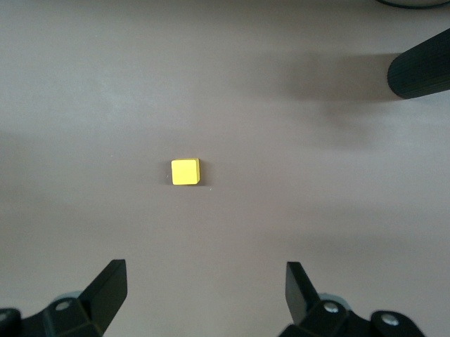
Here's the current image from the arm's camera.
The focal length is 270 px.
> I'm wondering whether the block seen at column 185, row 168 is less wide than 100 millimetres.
Yes.
